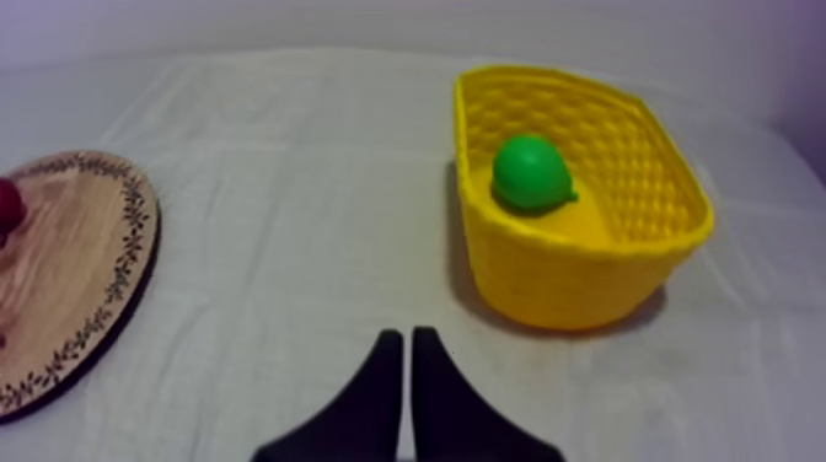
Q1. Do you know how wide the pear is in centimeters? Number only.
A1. 6.6

